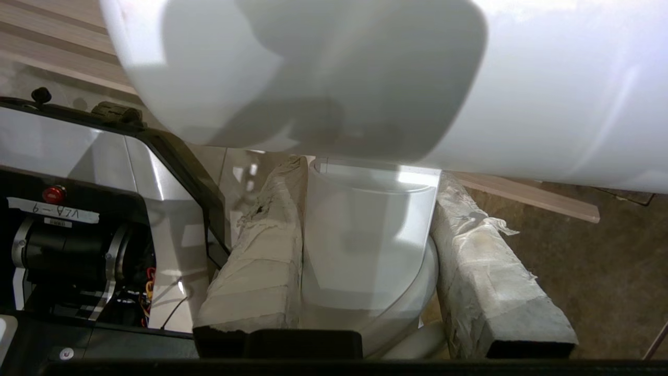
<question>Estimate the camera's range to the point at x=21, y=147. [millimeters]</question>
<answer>477 millimeters</answer>
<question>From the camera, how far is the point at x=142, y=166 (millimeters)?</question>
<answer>509 millimeters</answer>
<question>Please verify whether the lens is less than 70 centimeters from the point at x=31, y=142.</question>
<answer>Yes</answer>
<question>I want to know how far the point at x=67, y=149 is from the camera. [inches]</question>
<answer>19.1 inches</answer>
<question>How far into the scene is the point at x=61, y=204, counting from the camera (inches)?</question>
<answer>21.2 inches</answer>
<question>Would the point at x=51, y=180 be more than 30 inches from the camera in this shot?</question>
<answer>No</answer>
